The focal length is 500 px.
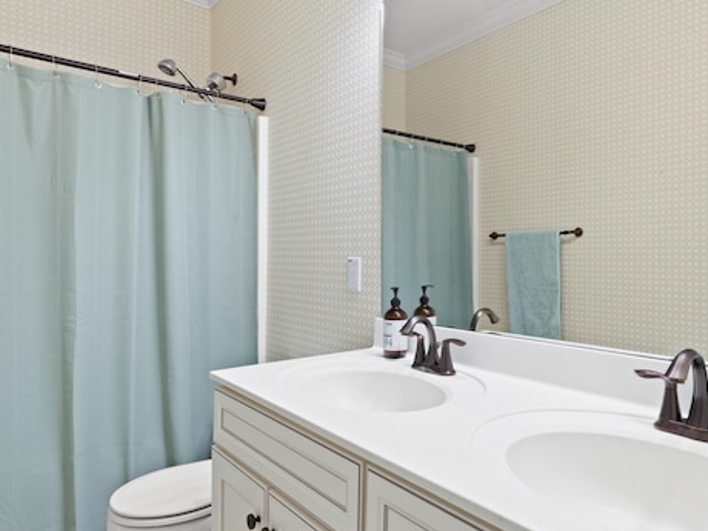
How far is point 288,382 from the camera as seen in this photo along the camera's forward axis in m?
1.25

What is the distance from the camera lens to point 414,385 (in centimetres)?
124

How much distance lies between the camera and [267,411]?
3.62ft

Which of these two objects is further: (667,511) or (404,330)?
(404,330)

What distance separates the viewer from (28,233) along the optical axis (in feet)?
5.90

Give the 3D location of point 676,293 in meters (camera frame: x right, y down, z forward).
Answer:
(0.63, 0.05, 0.92)

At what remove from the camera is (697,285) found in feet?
2.90

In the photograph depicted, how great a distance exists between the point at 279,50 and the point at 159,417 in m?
1.52

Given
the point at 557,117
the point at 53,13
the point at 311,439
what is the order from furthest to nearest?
the point at 53,13, the point at 557,117, the point at 311,439

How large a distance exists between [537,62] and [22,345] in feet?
5.96

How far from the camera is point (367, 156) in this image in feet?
5.28

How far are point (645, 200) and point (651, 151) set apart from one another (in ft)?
0.32

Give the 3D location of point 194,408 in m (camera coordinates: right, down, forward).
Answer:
(-0.62, 0.56, 2.07)

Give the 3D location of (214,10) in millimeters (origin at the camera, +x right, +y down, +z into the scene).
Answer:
(-709, -1322, 2666)

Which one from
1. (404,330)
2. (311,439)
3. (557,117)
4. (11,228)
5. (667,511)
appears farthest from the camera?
(11,228)

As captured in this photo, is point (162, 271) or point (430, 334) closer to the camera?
point (430, 334)

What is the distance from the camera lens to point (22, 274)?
5.87 ft

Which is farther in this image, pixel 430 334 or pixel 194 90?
pixel 194 90

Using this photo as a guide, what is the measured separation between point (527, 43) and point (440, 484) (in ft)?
3.40

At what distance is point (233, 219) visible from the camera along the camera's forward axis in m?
2.15

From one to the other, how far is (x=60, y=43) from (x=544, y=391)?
96.9 inches

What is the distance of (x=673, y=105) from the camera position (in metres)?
0.91

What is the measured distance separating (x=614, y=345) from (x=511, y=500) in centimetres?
58
